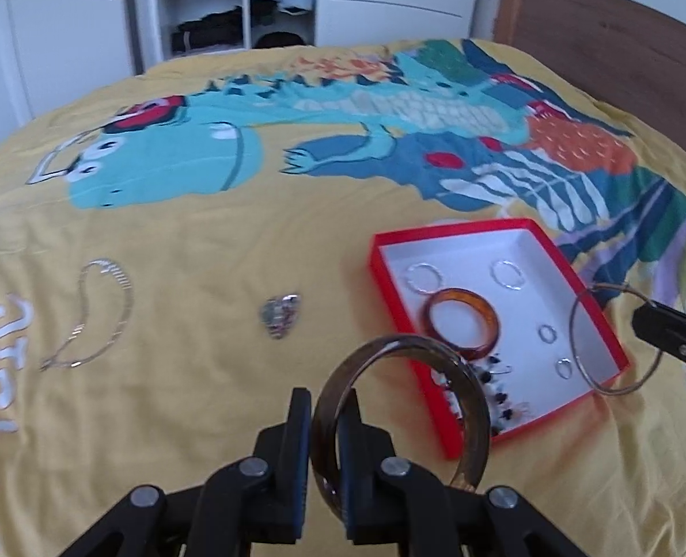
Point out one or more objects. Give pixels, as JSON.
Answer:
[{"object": "thin silver hoop", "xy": [617, 339]}]

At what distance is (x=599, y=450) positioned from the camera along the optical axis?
0.721 feet

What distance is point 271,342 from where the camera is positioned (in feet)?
0.936

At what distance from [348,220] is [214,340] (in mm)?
194

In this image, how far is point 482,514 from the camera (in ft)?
0.193

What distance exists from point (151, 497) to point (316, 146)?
51.0 cm

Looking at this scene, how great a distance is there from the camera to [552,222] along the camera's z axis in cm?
41.9

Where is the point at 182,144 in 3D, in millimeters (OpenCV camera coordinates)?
(-257, -223, 506)

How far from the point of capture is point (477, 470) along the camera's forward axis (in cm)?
11.4

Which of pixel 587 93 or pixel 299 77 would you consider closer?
pixel 299 77

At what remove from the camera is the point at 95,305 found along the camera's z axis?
11.46 inches

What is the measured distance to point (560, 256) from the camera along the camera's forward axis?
13.20 inches

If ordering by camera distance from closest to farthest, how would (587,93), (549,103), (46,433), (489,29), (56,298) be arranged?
(46,433) < (56,298) < (549,103) < (587,93) < (489,29)

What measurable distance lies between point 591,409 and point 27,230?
714 millimetres

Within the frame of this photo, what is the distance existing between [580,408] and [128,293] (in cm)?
44.2

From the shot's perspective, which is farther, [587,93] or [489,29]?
[489,29]

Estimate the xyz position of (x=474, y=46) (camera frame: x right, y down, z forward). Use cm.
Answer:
(40.7, -71.6, 86.3)

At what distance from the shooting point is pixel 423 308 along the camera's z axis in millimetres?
311
